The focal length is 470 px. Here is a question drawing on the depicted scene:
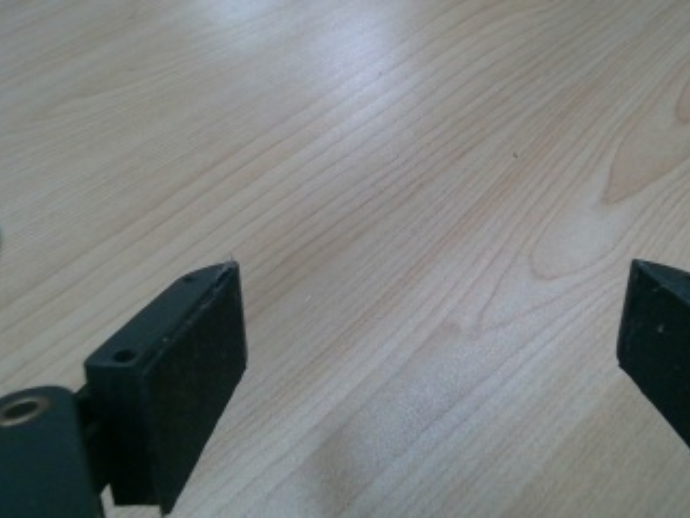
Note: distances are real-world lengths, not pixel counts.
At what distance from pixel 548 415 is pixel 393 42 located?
19.3 cm

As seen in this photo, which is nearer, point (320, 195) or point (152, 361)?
point (152, 361)

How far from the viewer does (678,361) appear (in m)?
0.075

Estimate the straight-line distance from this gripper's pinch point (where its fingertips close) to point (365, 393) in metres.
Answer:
0.047

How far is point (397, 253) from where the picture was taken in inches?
6.61

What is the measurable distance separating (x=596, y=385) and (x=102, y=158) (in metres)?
0.223

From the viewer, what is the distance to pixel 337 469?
13.2 cm

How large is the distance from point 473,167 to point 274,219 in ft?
0.267

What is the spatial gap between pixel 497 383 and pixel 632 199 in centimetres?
8.8

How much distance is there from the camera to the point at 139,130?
0.759 feet

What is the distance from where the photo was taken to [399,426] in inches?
5.32

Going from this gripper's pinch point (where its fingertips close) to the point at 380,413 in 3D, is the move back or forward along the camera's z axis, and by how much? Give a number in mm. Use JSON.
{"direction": "forward", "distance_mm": 26}

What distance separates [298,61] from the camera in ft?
0.792

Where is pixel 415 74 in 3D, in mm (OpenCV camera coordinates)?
(34, -88, 221)

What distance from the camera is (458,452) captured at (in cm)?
12.8

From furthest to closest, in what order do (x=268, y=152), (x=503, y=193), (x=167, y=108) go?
(x=167, y=108) > (x=268, y=152) > (x=503, y=193)

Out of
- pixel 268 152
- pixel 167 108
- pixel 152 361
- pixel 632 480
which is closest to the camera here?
pixel 152 361

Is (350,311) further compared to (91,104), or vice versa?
(91,104)

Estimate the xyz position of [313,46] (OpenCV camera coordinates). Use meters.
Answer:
(-0.016, -0.112, 0.247)

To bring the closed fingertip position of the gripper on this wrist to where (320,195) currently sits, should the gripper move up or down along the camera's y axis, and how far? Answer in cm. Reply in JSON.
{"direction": "up", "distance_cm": 3.3}

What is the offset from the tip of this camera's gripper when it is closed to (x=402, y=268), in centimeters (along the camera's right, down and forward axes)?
(0.2, -0.4, 5.2)

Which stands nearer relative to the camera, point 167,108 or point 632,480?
point 632,480

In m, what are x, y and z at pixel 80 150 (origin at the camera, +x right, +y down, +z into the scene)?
(-0.124, -0.051, 0.230)

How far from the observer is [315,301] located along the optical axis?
163 millimetres

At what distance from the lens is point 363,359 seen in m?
0.148

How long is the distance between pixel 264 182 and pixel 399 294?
0.260ft

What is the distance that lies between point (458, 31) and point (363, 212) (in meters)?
0.123
